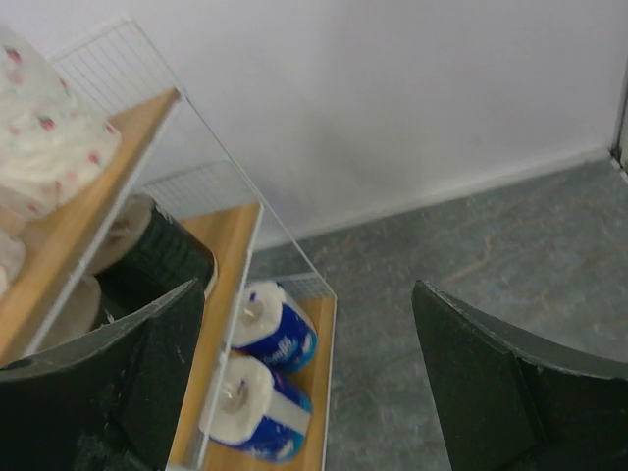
The dark-wrapped paper towel roll at x=149, y=254 sits 13.5 inches from the camera.
The gripper's remaining advance to be level with the white paper towel roll at x=260, y=421 is 1.6 inches.
Measured against the claw, the dark-wrapped paper towel roll at x=149, y=254 lies left.
Taken left-right from the claw, the white paper towel roll at x=260, y=421 is located 2.2 inches to the left.
